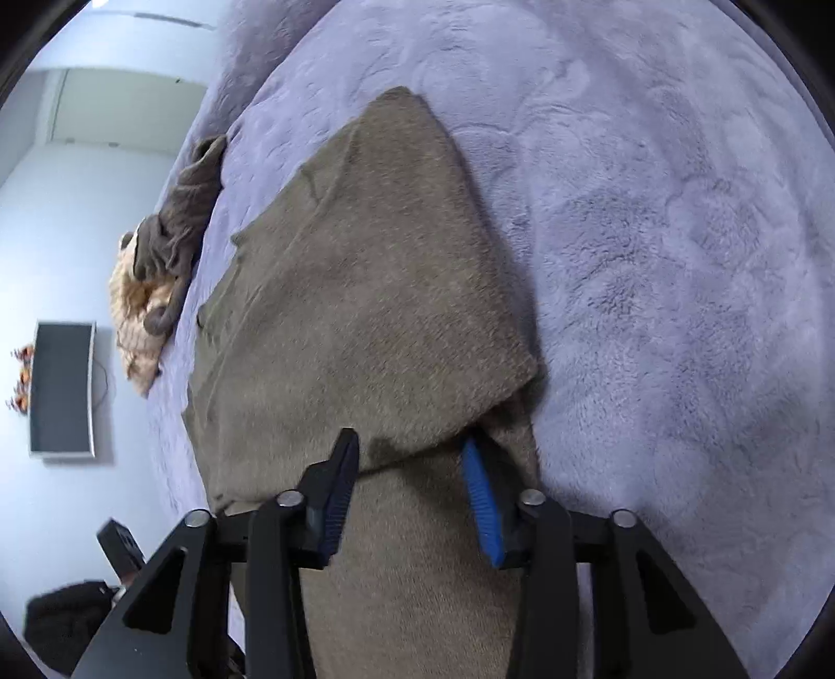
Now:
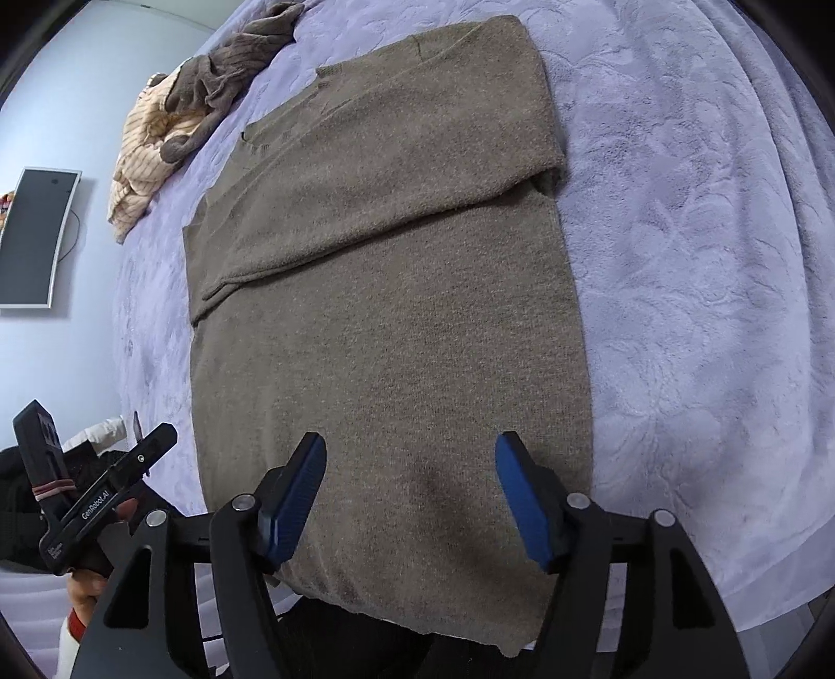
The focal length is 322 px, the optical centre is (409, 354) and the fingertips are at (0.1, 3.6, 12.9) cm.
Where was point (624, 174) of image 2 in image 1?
[638, 346]
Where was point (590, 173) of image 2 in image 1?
[578, 372]
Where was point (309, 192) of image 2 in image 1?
[255, 419]
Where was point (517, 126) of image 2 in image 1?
[445, 321]
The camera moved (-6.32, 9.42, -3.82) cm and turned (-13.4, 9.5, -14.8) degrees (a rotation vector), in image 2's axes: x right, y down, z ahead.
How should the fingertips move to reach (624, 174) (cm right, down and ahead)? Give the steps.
Match in image 1: (638, 346)
Lens distortion: too large to triangulate
Depth by eye ≈ 12.5 cm
Right of the camera ≈ 11.7 cm
Down from the camera ≈ -9.8 cm
From the fingertips = (right, down, depth) - fingertips = (11.7, -9.8, 12.5) - (0.1, 3.6, 12.9) = (11.6, -13.4, -0.4) cm
Between the fingers? no
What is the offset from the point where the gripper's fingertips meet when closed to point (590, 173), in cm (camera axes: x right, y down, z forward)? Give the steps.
Match in image 1: (578, 372)
Lens distortion: too large to triangulate
Depth by eye ≈ 13.5 cm
Right of the camera ≈ 9.9 cm
Down from the camera ≈ -9.9 cm
From the fingertips = (right, down, depth) - fingertips = (9.9, -9.9, 13.5) - (0.1, 3.6, 12.9) = (9.8, -13.5, 0.6) cm
Between the fingers? no
